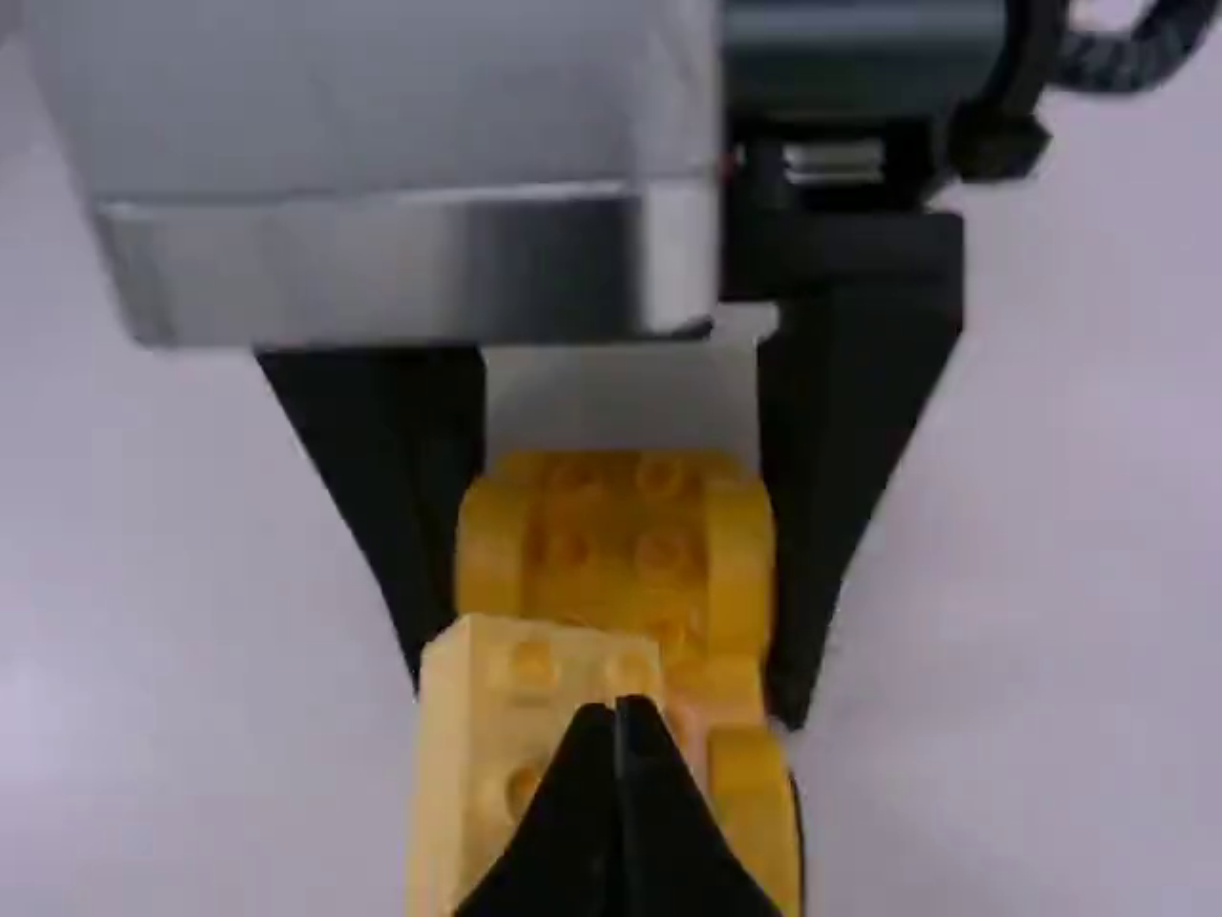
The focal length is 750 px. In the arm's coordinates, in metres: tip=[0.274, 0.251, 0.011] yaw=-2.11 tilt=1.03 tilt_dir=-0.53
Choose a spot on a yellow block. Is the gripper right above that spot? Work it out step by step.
Yellow block: pixel (506, 682)
Going straight down, the gripper lands at: (626, 807)
Error right in the image ≈ -0.015 m
Error up in the image ≈ 0.008 m
Image right, in the arm's axes = (cos(yaw), sin(yaw)) = (cos(-2.11), sin(-2.11)) = (-0.513, -0.858)
Image up, in the arm's axes = (-sin(yaw), cos(yaw)) = (0.858, -0.513)
Move = error right × image right + error up × image up = -0.015 × (-0.513, -0.858) + 0.008 × (0.858, -0.513) = (0.015, 0.009) m
Target = tip + move = (0.274, 0.251) + (0.015, 0.009) = (0.289, 0.260) m
Length of the move = √(0.015² + 0.009²) = 0.017 m
Lined up (within 0.02 m)? 0.017 < 0.02, so yes
